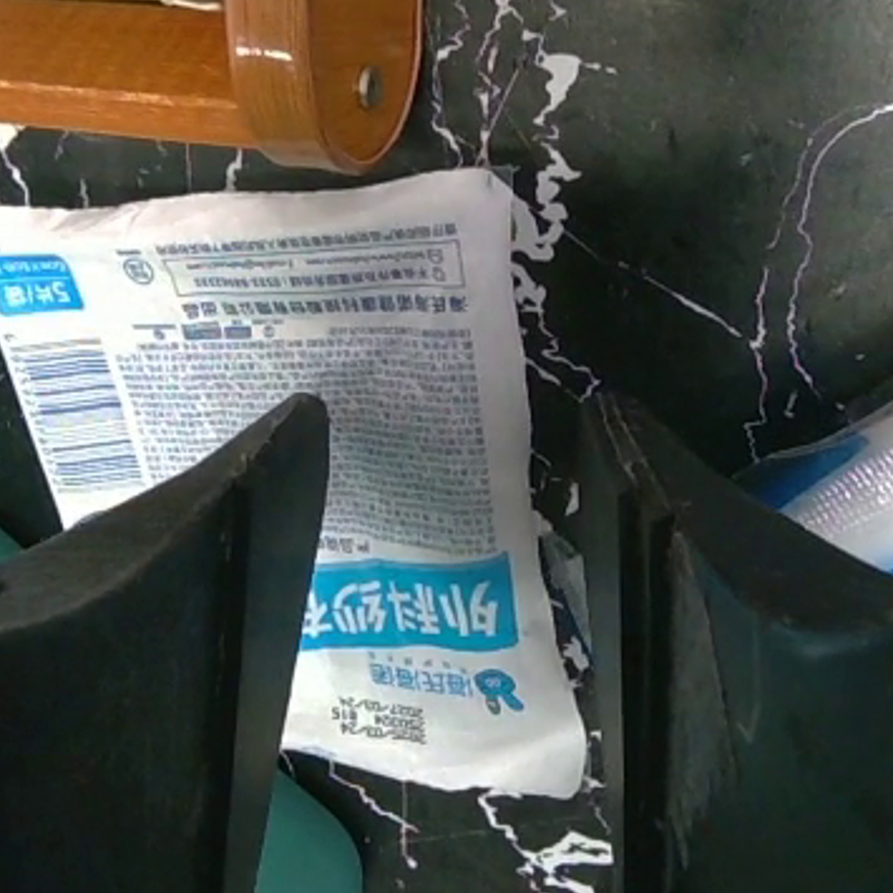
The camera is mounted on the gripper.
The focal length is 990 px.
Suppose a toy car drives from the flat white packet near column 240, row 318 straight to the photo's left side. Does it have to cross the middle of the photo? -> no
If this photo were printed as a transparency, would the flat white packet near column 240, row 318 appear on the left or right when viewed face-up? -> left
